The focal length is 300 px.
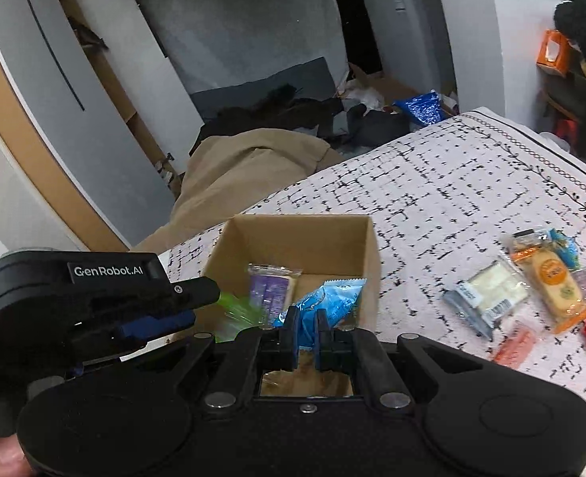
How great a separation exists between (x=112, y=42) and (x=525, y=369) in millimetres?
2010

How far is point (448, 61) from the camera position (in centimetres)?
103.4

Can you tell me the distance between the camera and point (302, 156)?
2.825ft

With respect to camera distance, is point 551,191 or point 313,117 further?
point 313,117

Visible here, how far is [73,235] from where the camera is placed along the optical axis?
831mm

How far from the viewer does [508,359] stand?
18.7 cm

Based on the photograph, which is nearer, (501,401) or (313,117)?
(501,401)

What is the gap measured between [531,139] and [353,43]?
1.669m

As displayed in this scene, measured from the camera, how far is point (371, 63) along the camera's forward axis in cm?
164.4

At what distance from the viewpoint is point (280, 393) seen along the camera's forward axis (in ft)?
0.856

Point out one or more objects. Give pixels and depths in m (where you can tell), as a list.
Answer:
- blue snack packet [324, 302]: 0.133 m
- orange packet [555, 286]: 0.195 m
- white packet [488, 292]: 0.235 m
- purple packet [270, 288]: 0.319 m
- patterned cloth [440, 194]: 0.369 m
- green packet [236, 310]

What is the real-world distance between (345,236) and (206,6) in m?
1.745

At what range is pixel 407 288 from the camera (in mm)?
305

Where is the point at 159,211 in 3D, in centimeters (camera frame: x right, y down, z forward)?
(-64.2, -13.1, 132.7)

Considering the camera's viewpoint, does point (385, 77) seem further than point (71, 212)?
Yes

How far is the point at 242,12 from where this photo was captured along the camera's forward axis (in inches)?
53.25

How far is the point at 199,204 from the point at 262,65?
138.7cm

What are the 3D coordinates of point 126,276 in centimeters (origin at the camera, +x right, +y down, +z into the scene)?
(-6.8, 1.5, 10.7)
